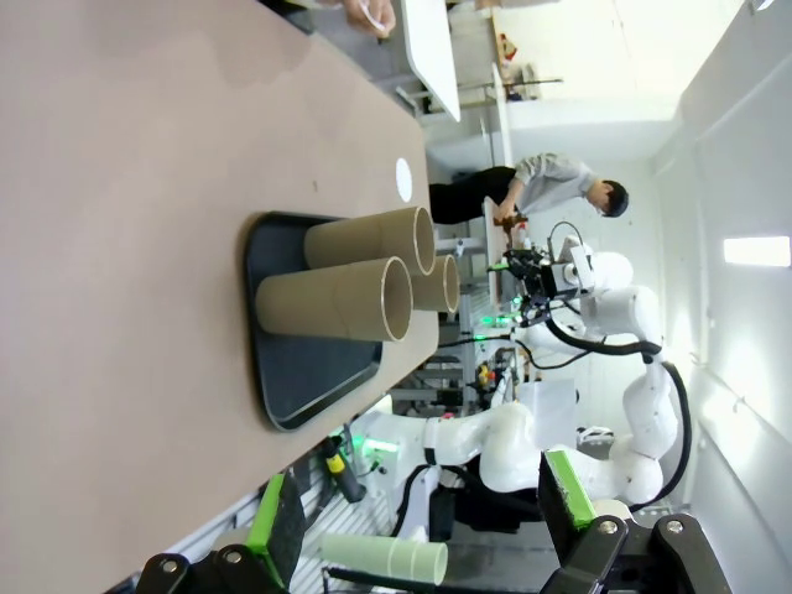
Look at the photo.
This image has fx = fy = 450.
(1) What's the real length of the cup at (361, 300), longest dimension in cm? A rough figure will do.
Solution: 17 cm
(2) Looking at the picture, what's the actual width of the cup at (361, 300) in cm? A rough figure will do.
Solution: 7 cm
